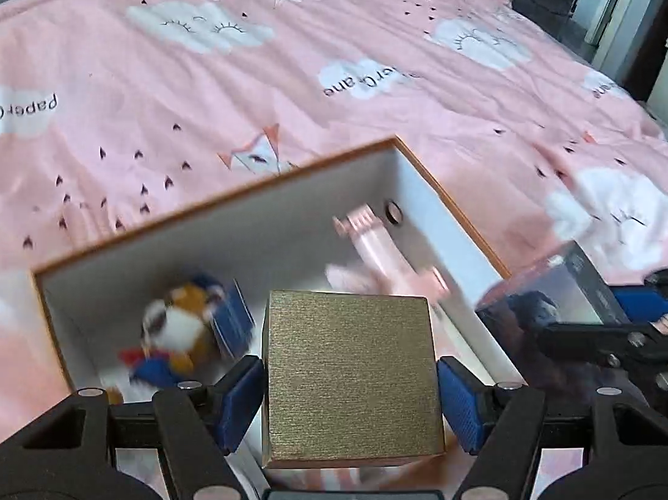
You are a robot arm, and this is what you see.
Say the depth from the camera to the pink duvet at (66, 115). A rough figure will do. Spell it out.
Fifty centimetres
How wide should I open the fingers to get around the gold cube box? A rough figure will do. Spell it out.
Five centimetres
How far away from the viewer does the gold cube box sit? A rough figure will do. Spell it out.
Thirteen centimetres
